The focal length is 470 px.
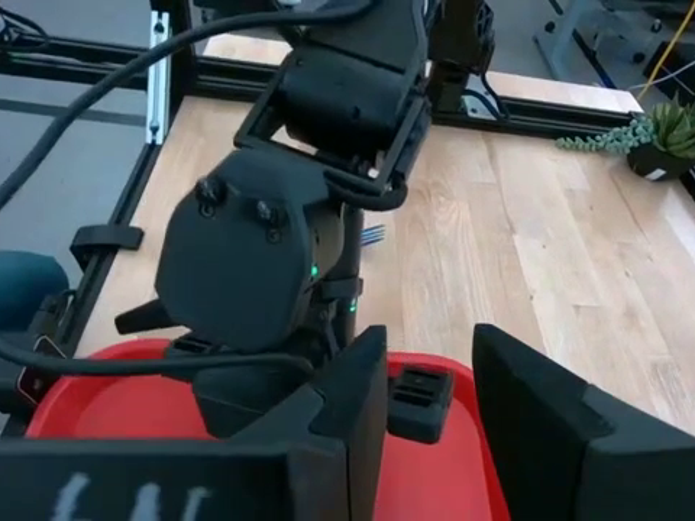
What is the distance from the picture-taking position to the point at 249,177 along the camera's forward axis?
0.178 metres

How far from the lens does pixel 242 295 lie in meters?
0.184

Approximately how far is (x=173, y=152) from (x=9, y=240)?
1.181 m

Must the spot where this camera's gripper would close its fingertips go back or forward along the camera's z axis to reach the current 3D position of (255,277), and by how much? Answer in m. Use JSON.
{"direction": "forward", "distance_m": 0.074}

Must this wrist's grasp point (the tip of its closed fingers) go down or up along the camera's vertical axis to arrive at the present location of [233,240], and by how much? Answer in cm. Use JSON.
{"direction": "up", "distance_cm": 2.6}

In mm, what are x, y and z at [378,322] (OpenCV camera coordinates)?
(30, 58, 440)

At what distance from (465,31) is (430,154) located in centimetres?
15.3

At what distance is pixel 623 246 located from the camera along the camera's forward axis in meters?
0.542

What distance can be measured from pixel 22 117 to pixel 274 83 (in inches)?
82.79

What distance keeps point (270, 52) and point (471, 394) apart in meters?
0.584

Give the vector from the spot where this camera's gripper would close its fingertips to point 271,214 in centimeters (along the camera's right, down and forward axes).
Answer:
(-4.7, -3.6, 6.8)

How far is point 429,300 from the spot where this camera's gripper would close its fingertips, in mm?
361

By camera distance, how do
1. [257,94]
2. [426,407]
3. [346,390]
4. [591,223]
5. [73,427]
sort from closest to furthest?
[346,390] → [426,407] → [73,427] → [591,223] → [257,94]

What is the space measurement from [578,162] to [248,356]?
1.982ft

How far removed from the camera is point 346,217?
245 mm

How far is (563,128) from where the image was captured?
2.198ft

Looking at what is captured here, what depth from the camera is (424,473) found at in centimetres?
35.4

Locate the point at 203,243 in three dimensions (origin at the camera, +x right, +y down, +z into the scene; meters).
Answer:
(-0.055, -0.006, 0.185)

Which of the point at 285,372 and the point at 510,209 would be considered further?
the point at 510,209

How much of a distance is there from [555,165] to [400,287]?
0.330m

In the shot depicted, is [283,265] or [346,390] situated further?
[283,265]

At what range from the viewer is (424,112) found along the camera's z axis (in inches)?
9.49

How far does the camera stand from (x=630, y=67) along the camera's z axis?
2.827m

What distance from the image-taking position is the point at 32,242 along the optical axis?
55.99 inches

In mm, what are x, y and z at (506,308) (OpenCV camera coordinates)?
(162, 49, 465)

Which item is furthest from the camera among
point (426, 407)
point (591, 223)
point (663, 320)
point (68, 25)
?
point (68, 25)

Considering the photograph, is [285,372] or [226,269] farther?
[285,372]
